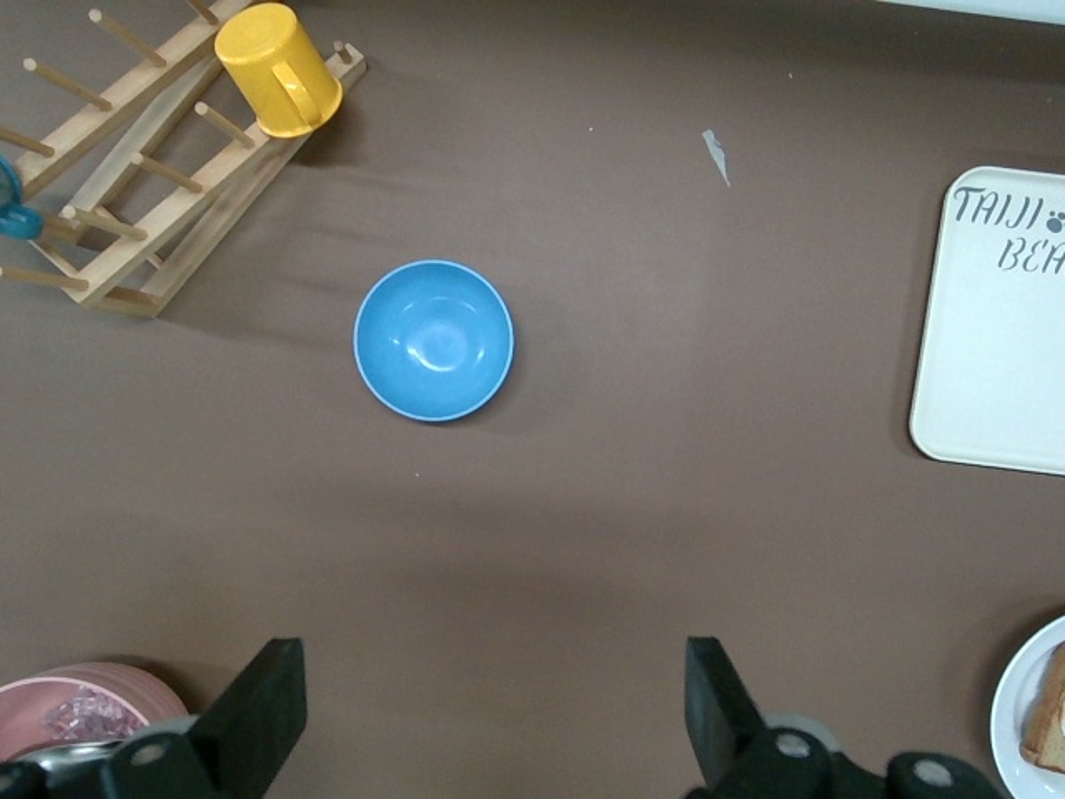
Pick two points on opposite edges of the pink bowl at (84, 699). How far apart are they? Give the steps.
Physical span: about 7.3 cm
Opposite edges: (81, 663), (95, 741)
Apparent span = sqrt((95 - 81)^2 + (741 - 663)^2) = 79 px
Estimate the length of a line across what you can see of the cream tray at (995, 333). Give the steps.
Physical span: about 26.8 cm
Opposite edges: (986, 167), (986, 465)
Apparent span = 465 - 167 = 298 px
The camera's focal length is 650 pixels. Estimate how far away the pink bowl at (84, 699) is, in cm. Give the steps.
Distance from the camera = focal length * physical span / apparent span = 650 * 7.3 / 79 = 60.1 cm
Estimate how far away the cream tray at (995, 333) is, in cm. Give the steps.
Distance from the camera = focal length * physical span / apparent span = 650 * 26.8 / 298 = 58.5 cm
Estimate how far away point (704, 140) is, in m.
0.574
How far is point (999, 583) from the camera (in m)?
0.593
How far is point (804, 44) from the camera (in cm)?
56.8
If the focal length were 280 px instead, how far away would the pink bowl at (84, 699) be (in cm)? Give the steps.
Distance from the camera = focal length * physical span / apparent span = 280 * 7.3 / 79 = 25.9 cm
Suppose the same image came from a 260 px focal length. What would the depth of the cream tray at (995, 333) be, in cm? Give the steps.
Distance from the camera = focal length * physical span / apparent span = 260 * 26.8 / 298 = 23.4 cm
